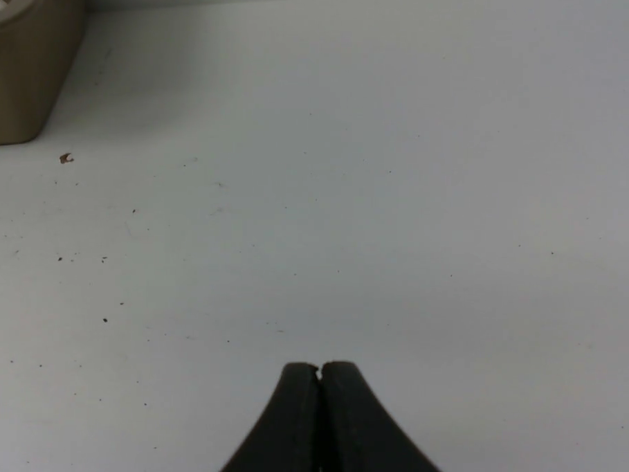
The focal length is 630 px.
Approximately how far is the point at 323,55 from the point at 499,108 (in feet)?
0.44

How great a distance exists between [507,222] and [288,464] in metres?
0.27

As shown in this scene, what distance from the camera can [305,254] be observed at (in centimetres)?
31.4

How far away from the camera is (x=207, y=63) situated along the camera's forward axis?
455mm

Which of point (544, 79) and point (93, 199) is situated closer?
point (93, 199)

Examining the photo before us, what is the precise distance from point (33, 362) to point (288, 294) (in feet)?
0.38

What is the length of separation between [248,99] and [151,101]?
0.212 ft

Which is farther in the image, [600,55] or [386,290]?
[600,55]

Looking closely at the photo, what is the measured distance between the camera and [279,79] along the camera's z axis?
1.422 feet

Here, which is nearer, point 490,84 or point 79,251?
point 79,251

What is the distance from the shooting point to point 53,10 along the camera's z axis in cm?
40.0

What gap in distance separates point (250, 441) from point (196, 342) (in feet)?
0.65

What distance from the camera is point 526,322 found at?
0.28 metres

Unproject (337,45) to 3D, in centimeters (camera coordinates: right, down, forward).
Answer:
(1.7, -14.0, 46.4)

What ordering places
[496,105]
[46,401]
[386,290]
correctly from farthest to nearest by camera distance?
[496,105]
[386,290]
[46,401]

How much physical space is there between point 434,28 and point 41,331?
34.8cm

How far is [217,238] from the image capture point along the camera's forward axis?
0.32 m

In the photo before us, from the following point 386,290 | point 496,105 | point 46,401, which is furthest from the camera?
point 496,105

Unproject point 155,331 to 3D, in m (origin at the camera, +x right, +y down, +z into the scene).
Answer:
(-0.073, 0.044, 0.284)

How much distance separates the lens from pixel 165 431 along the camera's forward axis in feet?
0.82

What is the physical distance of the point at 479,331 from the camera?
0.28 meters

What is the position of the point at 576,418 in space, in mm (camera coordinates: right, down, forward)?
(102, 71, 248)

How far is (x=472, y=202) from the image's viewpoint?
0.34m
